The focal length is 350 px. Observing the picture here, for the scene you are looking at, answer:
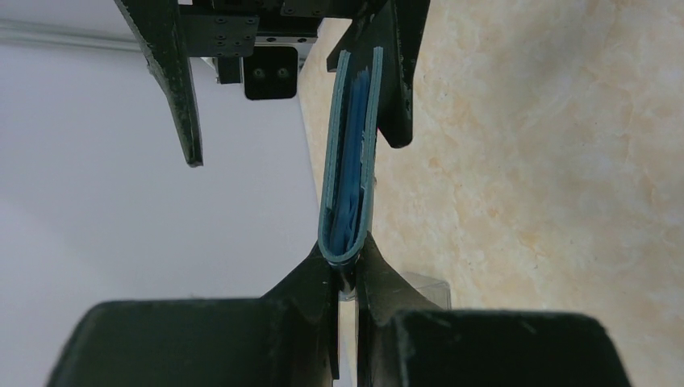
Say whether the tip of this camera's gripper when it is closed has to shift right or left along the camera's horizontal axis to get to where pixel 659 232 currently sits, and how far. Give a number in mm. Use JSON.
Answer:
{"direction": "right", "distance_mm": 226}

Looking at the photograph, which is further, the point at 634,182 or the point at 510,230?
the point at 510,230

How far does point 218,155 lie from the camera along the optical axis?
79.5 centimetres

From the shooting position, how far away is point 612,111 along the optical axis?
0.27 metres

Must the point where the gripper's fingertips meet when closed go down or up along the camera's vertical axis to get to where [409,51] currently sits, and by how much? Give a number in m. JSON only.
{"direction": "up", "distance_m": 0.080}

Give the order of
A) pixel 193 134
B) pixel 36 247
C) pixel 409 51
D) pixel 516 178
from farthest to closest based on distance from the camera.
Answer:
pixel 36 247 → pixel 516 178 → pixel 409 51 → pixel 193 134

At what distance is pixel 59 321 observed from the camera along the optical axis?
1.904 feet

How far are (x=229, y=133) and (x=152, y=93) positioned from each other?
0.603 feet

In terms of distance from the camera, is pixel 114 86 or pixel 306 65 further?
pixel 306 65

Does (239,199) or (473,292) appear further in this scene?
(239,199)

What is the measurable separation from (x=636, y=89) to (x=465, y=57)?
0.18 meters

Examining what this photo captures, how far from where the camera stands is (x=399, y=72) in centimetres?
14.5

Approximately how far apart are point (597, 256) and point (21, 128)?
0.91 m

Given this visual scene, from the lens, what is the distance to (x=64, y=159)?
0.66 metres

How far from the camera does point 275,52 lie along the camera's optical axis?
0.25m

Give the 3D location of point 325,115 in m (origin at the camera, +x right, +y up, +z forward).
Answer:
(-0.050, 0.175, 0.783)

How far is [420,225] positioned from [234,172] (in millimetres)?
479

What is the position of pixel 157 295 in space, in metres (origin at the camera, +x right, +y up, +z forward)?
(-0.359, -0.193, 0.653)

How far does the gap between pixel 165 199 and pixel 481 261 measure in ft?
2.03

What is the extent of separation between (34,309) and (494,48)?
2.580ft

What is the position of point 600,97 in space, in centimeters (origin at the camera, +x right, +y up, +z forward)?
(20.5, 7.8, 27.9)

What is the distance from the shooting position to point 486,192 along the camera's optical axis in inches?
15.28

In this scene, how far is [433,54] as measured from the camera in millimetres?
453

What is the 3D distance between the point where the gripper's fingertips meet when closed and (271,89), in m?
0.16

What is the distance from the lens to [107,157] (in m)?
0.69

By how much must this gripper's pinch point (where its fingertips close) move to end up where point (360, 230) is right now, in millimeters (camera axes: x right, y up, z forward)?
(3, 9, -51)

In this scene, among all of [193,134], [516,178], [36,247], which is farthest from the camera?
[36,247]
